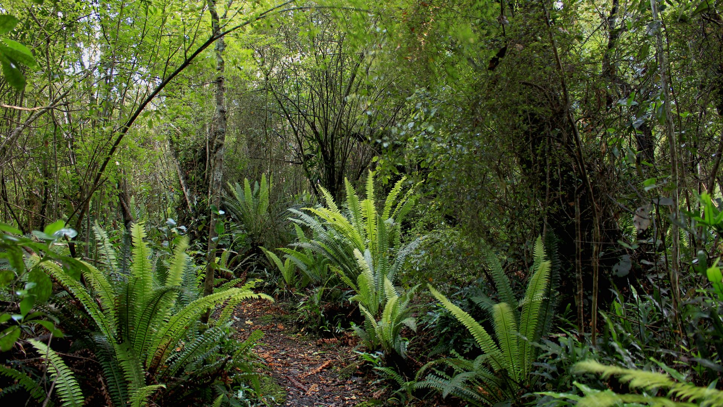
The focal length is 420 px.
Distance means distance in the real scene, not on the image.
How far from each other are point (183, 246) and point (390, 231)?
9.10 feet

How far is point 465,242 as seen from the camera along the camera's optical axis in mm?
2918

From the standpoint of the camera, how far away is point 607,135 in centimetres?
242

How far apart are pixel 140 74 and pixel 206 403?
2214mm

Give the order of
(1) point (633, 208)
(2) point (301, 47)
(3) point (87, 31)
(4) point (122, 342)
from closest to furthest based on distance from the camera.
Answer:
(4) point (122, 342) → (1) point (633, 208) → (3) point (87, 31) → (2) point (301, 47)

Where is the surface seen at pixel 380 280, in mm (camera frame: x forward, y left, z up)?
(3828, -174, -706)

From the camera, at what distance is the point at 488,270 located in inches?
121

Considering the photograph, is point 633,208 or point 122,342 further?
point 633,208

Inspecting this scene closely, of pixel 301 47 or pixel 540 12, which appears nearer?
pixel 540 12

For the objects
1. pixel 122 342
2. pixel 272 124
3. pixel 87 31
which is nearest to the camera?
pixel 122 342

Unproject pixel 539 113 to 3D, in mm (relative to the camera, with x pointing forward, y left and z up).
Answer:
(2320, -987, 501)

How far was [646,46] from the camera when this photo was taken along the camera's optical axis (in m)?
2.11

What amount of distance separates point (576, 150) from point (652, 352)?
3.64 feet

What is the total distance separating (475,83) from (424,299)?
1991 millimetres

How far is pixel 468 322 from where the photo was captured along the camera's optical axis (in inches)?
92.8

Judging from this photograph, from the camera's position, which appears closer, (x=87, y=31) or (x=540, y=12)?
(x=540, y=12)

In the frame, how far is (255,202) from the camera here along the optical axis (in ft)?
21.9

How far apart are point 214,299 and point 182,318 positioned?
19 cm

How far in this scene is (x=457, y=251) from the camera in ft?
9.37

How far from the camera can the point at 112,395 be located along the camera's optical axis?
2020mm

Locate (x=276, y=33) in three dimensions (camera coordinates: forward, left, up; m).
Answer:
(6.25, 1.28, 2.54)

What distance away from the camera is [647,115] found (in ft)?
7.48

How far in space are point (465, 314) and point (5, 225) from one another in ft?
6.81
